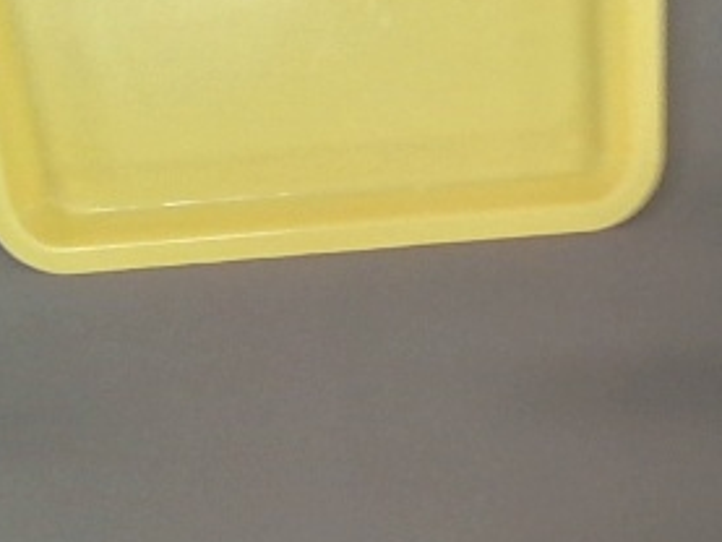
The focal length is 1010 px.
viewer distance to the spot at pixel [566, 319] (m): 0.540
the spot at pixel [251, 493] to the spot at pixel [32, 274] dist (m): 0.170
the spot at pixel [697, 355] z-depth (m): 0.541
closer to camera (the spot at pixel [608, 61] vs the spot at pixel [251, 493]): spot at pixel [608, 61]
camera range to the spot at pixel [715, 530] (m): 0.569
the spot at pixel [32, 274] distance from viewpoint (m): 0.550
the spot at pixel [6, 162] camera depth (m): 0.519
